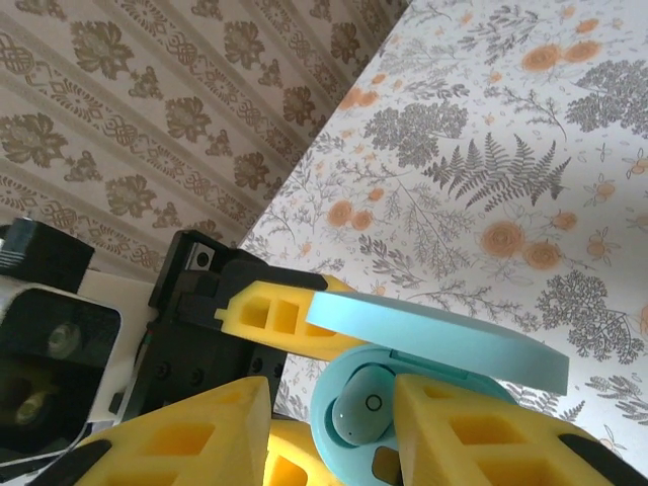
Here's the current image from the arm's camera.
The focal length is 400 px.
does the case near (334, 425) sit within 41mm of the gripper's straight-ahead line? Return a boolean. true
Should the gripper be moved down or up in the picture so that it moves away from the marked earbud near (365, 405)? up
